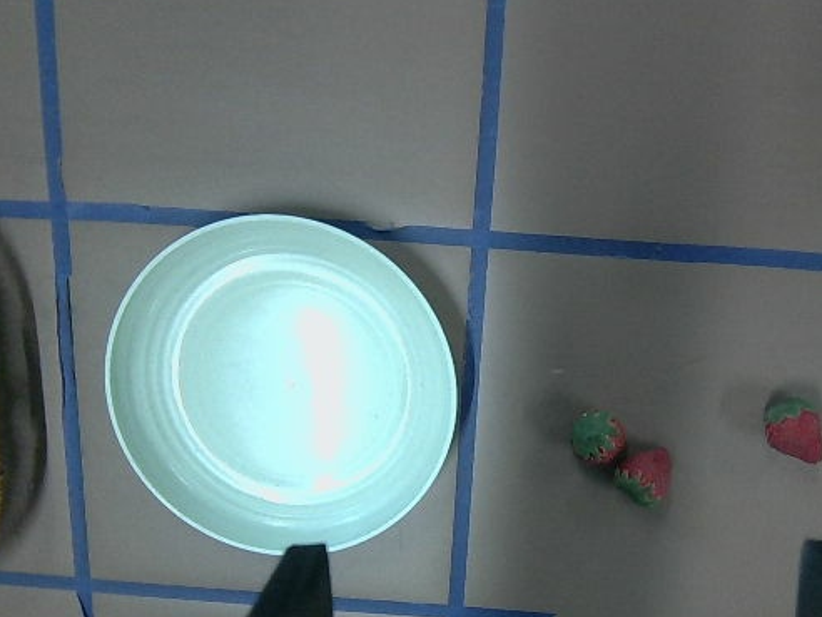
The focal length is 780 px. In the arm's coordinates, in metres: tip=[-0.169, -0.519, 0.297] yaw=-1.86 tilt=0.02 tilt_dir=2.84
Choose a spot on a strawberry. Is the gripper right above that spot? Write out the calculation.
Strawberry: at (791, 420)
Where the gripper would land: (538, 329)
Error right in the image ≈ 0.139 m
Error up in the image ≈ -0.048 m
Image right, in the arm's axes = (cos(yaw), sin(yaw)) = (cos(-1.86), sin(-1.86)) = (-0.285, -0.958)
Image up, in the arm's axes = (-sin(yaw), cos(yaw)) = (0.958, -0.285)
Move = error right × image right + error up × image up = 0.139 × (-0.285, -0.958) + (-0.048) × (0.958, -0.285) = (-0.086, -0.119) m
Goal = tip + move = (-0.169, -0.519) + (-0.086, -0.119) = (-0.255, -0.638) m
Length of the move = √((-0.086)² + (-0.119)²) = 0.147 m
Lined up (within 0.02 m)? 0.147 ≥ 0.02, so no
